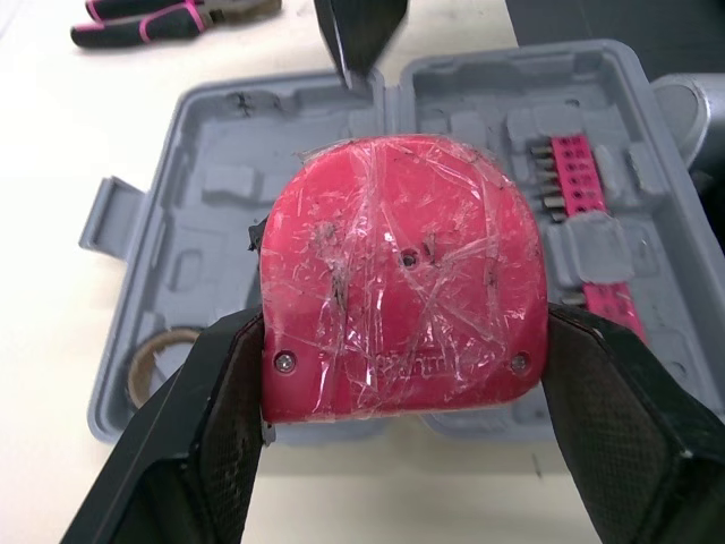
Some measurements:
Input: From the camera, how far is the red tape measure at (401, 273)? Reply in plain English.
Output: It's roughly 8.9 centimeters from the lens.
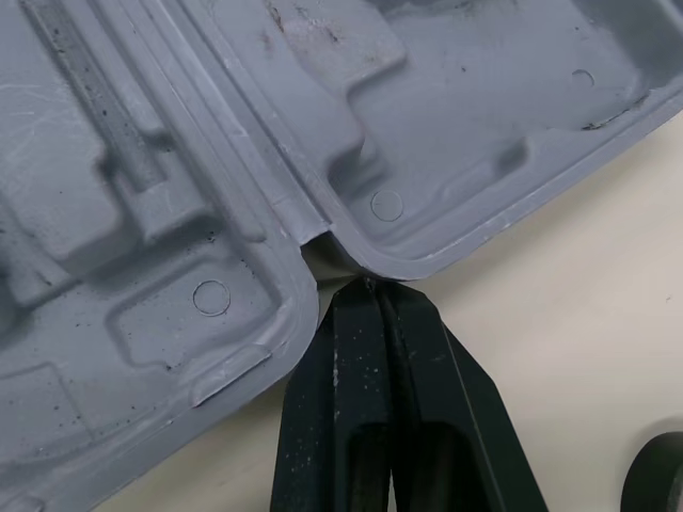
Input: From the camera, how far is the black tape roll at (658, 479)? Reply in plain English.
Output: It's roughly 10.2 centimeters from the lens.
